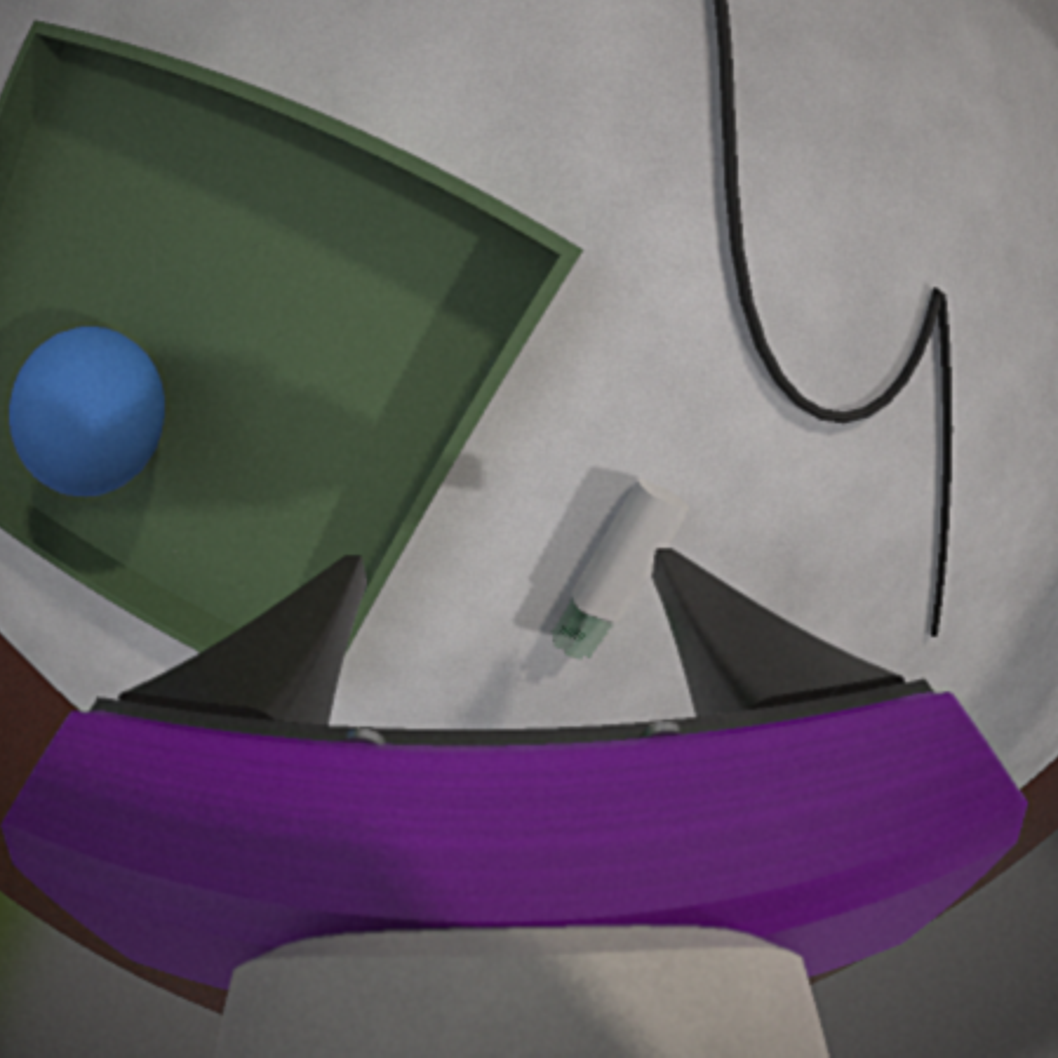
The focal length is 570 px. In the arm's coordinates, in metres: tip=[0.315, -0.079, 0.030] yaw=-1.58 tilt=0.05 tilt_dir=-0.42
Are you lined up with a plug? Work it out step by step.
Plug: pixel (619, 567)
Spot straight below the gripper: (505, 503)
Offset right in the picture ≈ 0.028 m
Offset up in the picture ≈ -0.013 m
Picture right, in the arm's axes = (cos(yaw), sin(yaw)) = (cos(-1.58), sin(-1.58)) = (-0.009, -1.000)
Picture up, in the arm's axes = (-sin(yaw), cos(yaw)) = (1.000, -0.009)
Move = offset right · picture right + offset up · picture up = 0.028 · (-0.009, -1.000) + (-0.013) · (1.000, -0.009) = (-0.013, -0.028) m
Goal = tip + move = (0.315, -0.079) + (-0.013, -0.028) = (0.302, -0.107) m
Distance to move = √((-0.013)² + (-0.028)²) = 0.031 m
Lined up (within 0.02 m)? 0.031 ≥ 0.02, so no
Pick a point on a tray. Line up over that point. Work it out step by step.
Tray: pixel (245, 320)
Spot straight below the gripper: (505, 503)
Offset right in the picture ≈ -0.059 m
Offset up in the picture ≈ 0.050 m
Picture right, in the arm's axes = (cos(yaw), sin(yaw)) = (cos(-1.58), sin(-1.58)) = (-0.009, -1.000)
Picture up, in the arm's axes = (-sin(yaw), cos(yaw)) = (1.000, -0.009)
Move = offset right · picture right + offset up · picture up = -0.059 · (-0.009, -1.000) + 0.050 · (1.000, -0.009) = (0.051, 0.059) m
Goal = tip + move = (0.315, -0.079) + (0.051, 0.059) = (0.366, -0.020) m
Distance to move = √(0.051² + 0.059²) = 0.078 m
Already lined up (within 0.02 m)? 0.078 ≥ 0.02, so no
